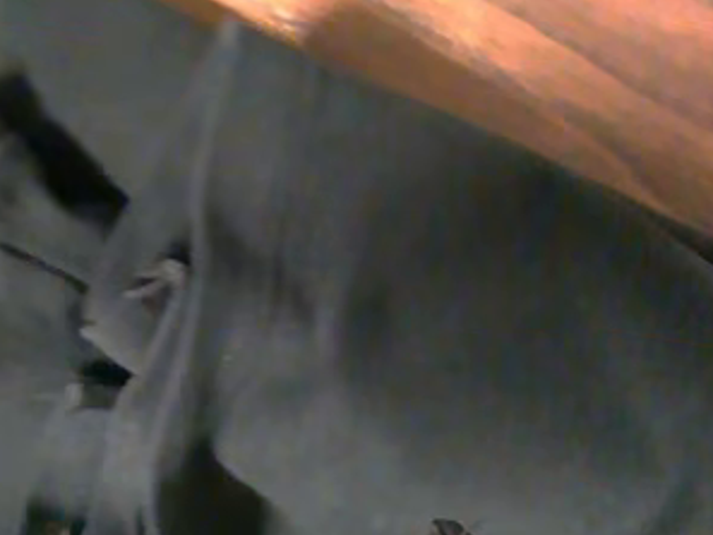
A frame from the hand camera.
Taking depth into account, the point at (x=651, y=118) and the point at (x=34, y=493) are 178 mm apart.
Taking depth into account, the point at (x=111, y=272) and the point at (x=668, y=147) are 135 mm apart.
Taking depth into account, the point at (x=92, y=514) and the point at (x=553, y=166) are 134 mm apart.
